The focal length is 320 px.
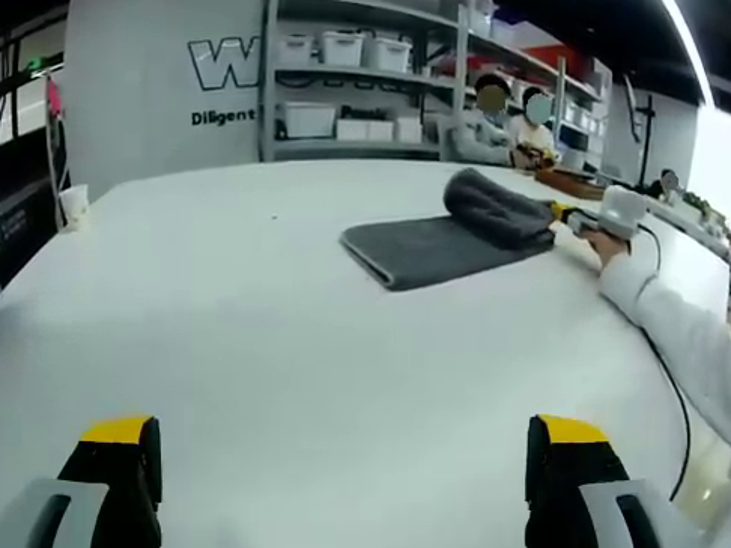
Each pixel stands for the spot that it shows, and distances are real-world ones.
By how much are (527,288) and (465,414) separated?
22.7cm

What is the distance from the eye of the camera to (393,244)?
1.353 ft

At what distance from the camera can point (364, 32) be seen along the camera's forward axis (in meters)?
2.256

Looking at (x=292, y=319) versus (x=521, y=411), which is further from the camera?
(x=292, y=319)

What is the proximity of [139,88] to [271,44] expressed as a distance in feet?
3.918

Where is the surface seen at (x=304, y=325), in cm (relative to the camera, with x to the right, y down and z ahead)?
(-5.4, 4.6, 27.6)

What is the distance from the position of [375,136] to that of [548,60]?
10.408ft

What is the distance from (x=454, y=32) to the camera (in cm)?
211.6

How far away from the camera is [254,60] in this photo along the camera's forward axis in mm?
2062

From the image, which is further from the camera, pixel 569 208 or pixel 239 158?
pixel 239 158

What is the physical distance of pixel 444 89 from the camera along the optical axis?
2.734 m

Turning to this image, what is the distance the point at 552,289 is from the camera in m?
0.369

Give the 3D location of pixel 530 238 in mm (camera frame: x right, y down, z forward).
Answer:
(266, -57, 464)

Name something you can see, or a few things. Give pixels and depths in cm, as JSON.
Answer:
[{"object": "white table", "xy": [230, 342], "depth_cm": 24.7}]

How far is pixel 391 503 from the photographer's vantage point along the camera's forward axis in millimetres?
141

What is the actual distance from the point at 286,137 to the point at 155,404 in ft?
7.624

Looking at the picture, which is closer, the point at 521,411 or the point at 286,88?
the point at 521,411

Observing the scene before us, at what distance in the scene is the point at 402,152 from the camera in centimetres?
291.4
